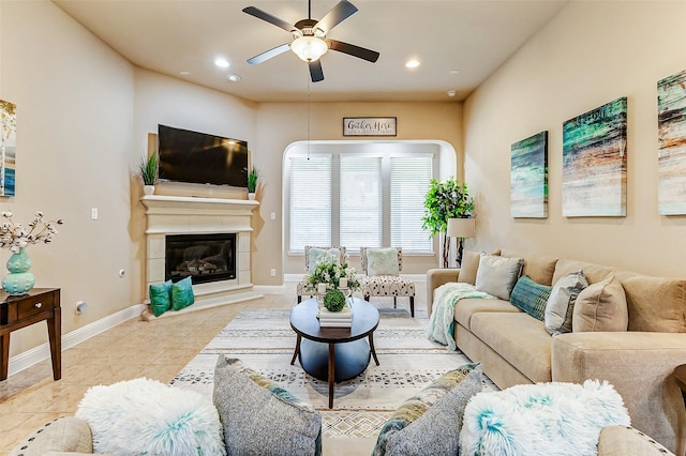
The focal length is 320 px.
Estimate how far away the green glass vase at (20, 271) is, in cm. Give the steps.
Edge pixels: (18, 248), (18, 295)
Physical size ≈ 35.1 cm
Apparent size = 295 - 248 = 47 px
Depth = focal length · physical size / apparent size = 320 · 35.1 / 47 = 239.0 cm
